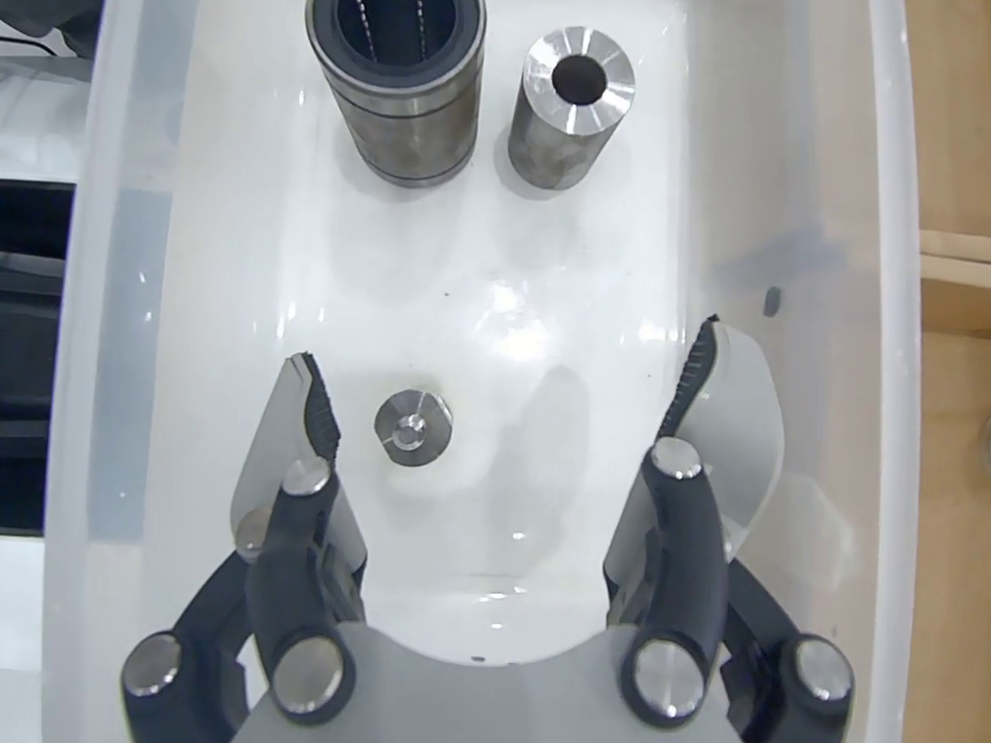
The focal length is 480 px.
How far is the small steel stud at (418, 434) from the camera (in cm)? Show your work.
Actual size ≈ 2.9 cm
Edge pixels: (396, 392), (433, 460)
Size in the image = √((433 − 396)² + (460 − 392)²) = 77 px
Distance from the camera = focal length × actual size / size in the image = 480 × 2.9 / 77 = 18.1 cm
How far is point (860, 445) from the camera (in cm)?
11.7
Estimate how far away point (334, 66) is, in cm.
12.9
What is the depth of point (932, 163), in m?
0.217
